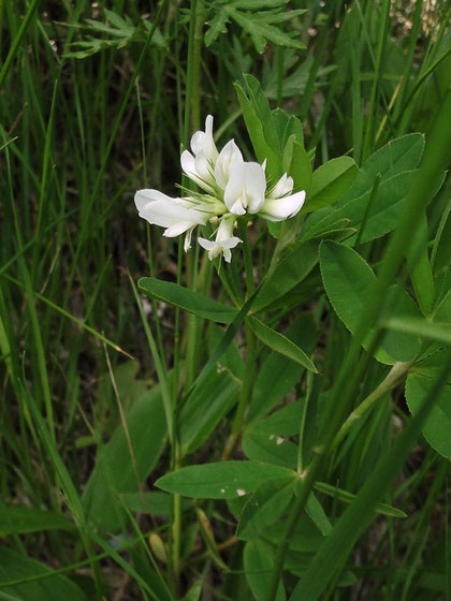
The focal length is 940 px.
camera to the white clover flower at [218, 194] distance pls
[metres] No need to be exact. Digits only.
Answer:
0.25
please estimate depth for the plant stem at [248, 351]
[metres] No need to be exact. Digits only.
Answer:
0.28
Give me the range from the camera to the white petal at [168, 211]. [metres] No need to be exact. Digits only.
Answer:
0.24
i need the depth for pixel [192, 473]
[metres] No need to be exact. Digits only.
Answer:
0.27
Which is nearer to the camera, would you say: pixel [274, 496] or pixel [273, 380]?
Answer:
pixel [274, 496]
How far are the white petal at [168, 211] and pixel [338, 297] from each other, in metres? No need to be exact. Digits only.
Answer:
0.05
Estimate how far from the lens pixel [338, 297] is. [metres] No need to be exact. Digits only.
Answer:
0.25
